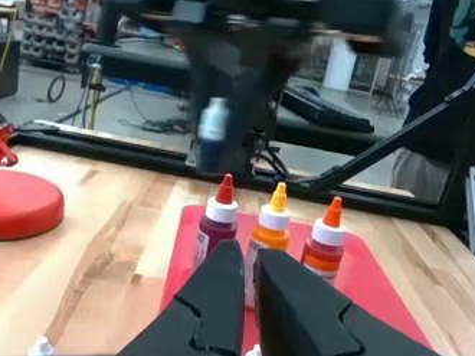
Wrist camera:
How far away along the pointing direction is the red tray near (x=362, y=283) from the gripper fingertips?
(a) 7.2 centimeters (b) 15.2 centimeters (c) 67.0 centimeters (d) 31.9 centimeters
(d) 31.9 centimeters
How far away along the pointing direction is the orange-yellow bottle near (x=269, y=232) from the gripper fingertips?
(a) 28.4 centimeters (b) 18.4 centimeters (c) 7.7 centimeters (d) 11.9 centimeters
(a) 28.4 centimeters
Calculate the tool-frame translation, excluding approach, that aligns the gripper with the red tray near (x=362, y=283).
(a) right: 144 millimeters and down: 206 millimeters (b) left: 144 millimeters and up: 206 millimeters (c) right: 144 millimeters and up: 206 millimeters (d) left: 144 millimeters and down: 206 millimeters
(a) right: 144 millimeters and down: 206 millimeters
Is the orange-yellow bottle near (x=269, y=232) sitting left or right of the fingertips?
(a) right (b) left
(a) right
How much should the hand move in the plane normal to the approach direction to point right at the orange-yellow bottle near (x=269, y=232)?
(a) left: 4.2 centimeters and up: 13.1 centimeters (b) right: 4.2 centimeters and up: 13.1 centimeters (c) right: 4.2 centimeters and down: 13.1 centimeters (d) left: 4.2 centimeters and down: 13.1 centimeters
(c) right: 4.2 centimeters and down: 13.1 centimeters
